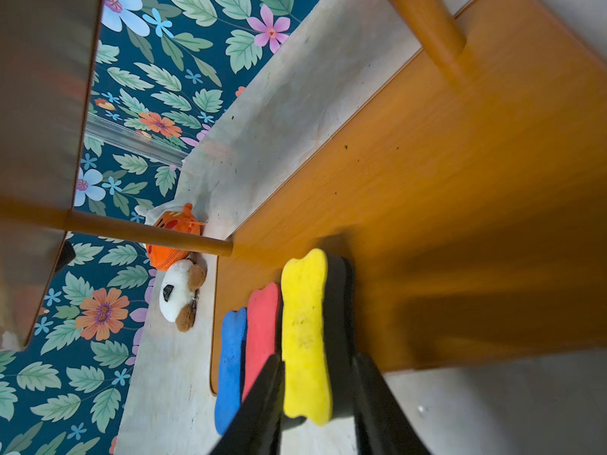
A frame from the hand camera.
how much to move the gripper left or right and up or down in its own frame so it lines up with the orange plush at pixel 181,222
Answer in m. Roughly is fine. Left by 0.19 metres; down by 0.08 metres
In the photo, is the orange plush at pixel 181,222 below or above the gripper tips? Above
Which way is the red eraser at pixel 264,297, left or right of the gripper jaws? Left
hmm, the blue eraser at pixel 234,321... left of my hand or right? Left
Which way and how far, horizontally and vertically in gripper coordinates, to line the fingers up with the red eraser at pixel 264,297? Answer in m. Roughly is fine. Left by 0.03 metres; down by 0.02 metres
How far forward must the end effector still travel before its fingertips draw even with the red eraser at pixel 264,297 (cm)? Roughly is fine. 6 centimetres
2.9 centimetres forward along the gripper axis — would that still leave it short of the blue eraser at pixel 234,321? Yes
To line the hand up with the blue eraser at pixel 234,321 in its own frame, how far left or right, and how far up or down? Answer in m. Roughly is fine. Left by 0.05 metres; down by 0.05 metres
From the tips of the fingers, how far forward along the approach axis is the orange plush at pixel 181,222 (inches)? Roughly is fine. 10 inches
